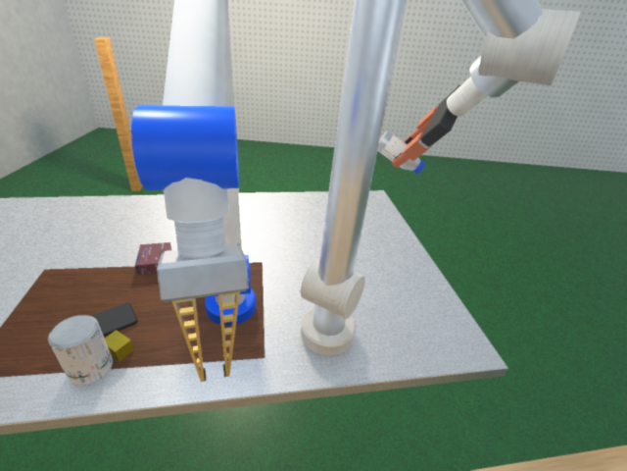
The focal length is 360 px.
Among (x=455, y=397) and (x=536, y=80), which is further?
(x=455, y=397)

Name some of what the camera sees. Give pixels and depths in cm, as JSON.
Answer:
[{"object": "box", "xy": [150, 257], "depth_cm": 91.4}, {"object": "block", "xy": [119, 345], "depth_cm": 68.8}, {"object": "bottle", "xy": [395, 149], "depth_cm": 78.2}, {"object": "can", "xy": [81, 349], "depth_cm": 60.1}]

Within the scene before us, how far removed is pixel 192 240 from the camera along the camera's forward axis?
37.2 cm

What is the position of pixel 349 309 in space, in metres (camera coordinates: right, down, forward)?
(0.068, 0.140, 0.678)

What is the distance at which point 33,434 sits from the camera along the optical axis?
1282mm

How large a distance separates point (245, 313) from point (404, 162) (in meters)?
0.474

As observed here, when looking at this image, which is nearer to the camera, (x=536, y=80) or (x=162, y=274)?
(x=162, y=274)

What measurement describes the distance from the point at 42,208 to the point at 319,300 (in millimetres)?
1005

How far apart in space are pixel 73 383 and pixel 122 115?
2347 millimetres

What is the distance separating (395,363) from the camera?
2.388 ft

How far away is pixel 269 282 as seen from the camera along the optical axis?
909 mm

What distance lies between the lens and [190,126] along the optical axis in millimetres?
334

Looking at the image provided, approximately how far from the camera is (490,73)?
20.22 inches

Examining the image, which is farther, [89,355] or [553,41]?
[89,355]

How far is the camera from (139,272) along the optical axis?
2.952 ft

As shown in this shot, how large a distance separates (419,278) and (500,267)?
1600 millimetres

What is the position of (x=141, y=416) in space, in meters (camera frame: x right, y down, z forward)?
(-0.303, 0.318, 0.630)

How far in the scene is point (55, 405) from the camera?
61.4cm
